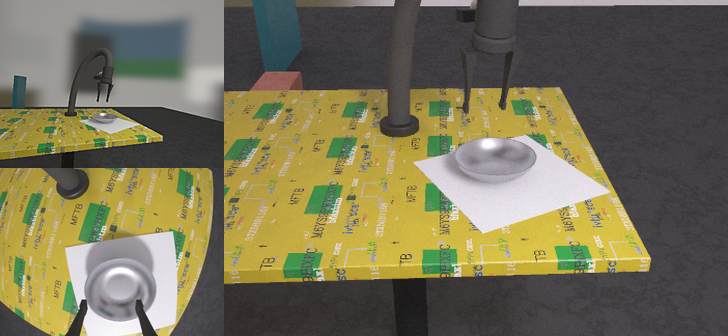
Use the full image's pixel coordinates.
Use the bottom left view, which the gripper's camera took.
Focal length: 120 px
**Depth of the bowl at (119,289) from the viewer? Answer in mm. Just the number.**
276

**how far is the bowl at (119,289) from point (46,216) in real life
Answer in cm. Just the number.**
27.8

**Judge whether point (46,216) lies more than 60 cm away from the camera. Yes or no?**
No.

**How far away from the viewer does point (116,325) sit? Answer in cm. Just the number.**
28.7

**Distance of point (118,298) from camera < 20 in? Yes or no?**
Yes.

